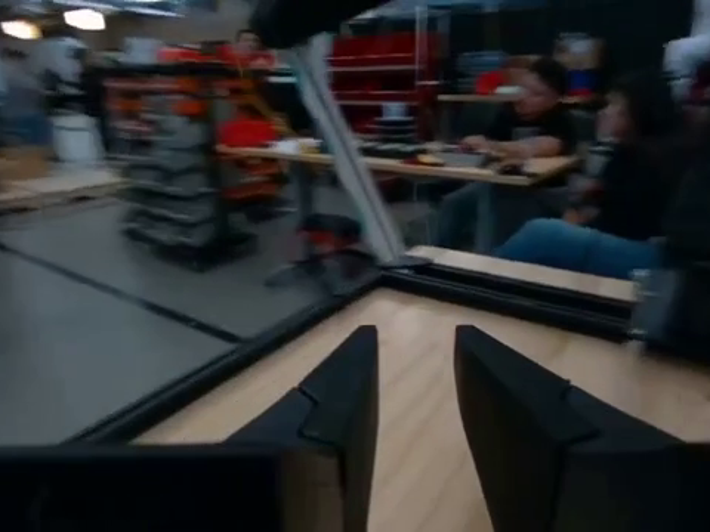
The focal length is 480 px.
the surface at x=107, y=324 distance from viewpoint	2469 mm.
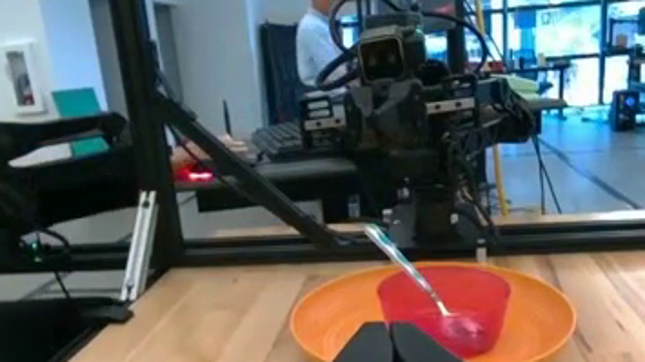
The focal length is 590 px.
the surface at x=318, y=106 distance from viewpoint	634 mm.
